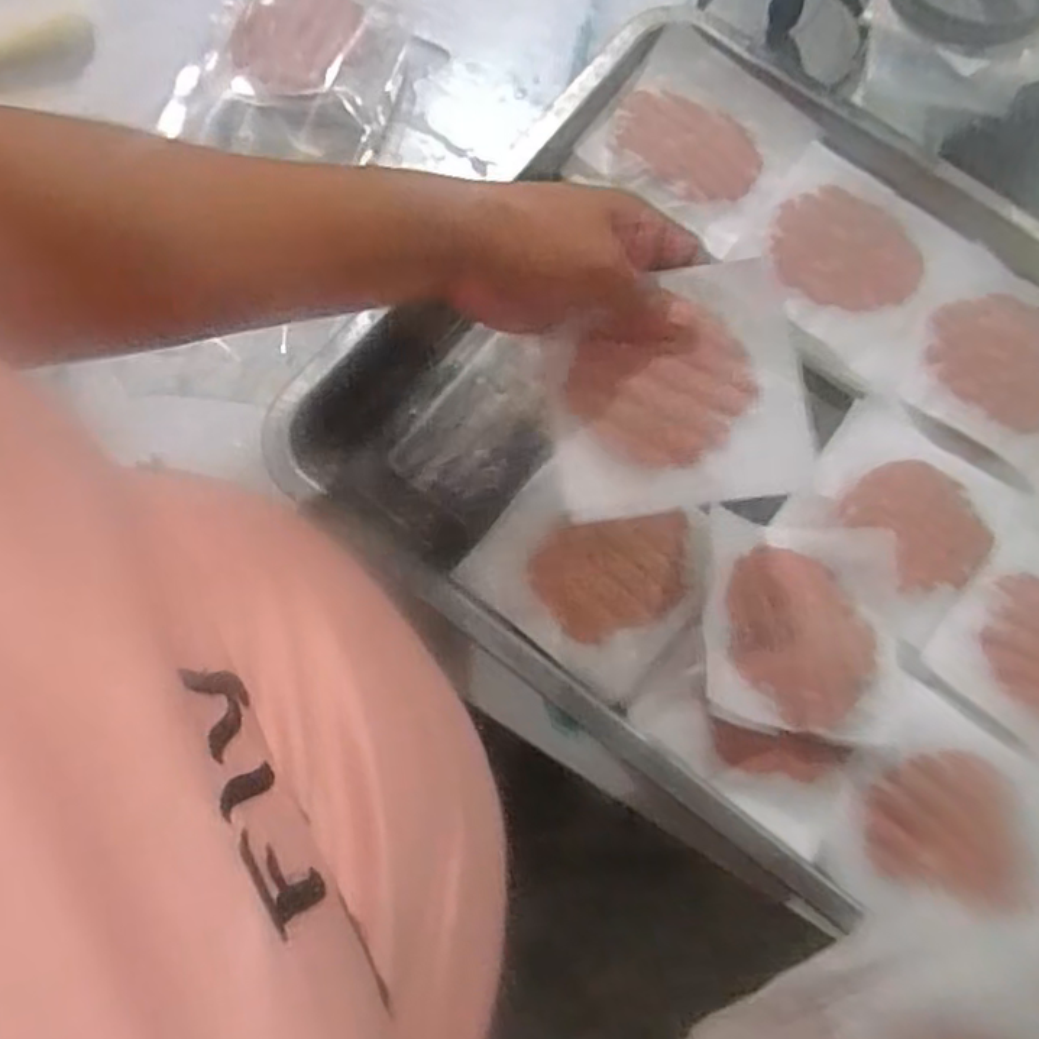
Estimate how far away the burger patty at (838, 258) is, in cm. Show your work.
Edge pixels: (770, 255), (923, 255)
Real size ≈ 9.0 cm
Size in pixels = 923 - 770 = 153 px
Focal length ≈ 900 px
Depth = focal length × real size / size in pixels = 900 × 9.0 / 153 = 52.9 cm
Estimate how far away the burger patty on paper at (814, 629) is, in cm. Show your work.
Edge pixels: (799, 527), (799, 736)
Real size ≈ 10.7 cm
Size in pixels = 736 - 527 = 209 px
Depth = focal length × real size / size in pixels = 900 × 10.7 / 209 = 46.1 cm
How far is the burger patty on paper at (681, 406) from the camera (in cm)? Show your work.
Edge pixels: (549, 403), (801, 367)
Real size ≈ 11.6 cm
Size in pixels = √((801 - 549)² + (403 - 367)²) = 255 px
Depth = focal length × real size / size in pixels = 900 × 11.6 / 255 = 40.9 cm
